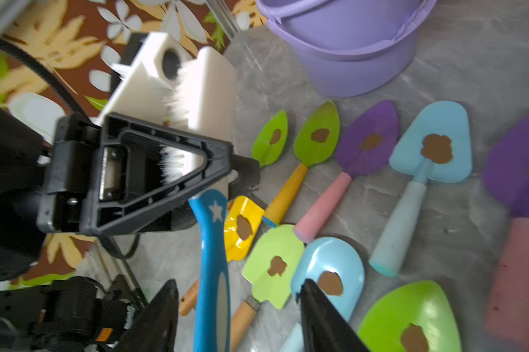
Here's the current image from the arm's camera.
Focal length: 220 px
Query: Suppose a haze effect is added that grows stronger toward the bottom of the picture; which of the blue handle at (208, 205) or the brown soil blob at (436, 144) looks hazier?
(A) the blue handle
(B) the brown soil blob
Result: A
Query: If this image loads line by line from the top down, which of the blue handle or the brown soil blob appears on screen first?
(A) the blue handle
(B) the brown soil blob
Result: B
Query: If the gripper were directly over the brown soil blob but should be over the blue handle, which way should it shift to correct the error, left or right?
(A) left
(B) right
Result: A
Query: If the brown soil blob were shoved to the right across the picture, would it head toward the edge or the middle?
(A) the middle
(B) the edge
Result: B
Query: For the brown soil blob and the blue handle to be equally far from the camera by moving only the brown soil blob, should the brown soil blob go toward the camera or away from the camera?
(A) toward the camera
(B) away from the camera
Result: A
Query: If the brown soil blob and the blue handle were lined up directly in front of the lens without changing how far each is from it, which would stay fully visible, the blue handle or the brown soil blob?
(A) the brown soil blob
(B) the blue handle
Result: B
